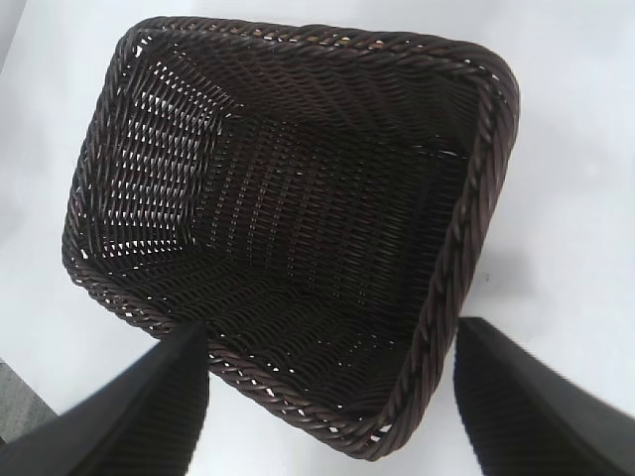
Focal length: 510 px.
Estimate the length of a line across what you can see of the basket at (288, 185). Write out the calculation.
True size ~ 18.8 cm
Opposite edges: (224, 379), (335, 28)
Size in the image = sqrt((335 - 224)**2 + (379 - 28)**2) = 368 px
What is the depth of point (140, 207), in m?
0.40
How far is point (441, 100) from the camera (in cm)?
24.9
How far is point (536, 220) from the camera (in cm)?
28.5
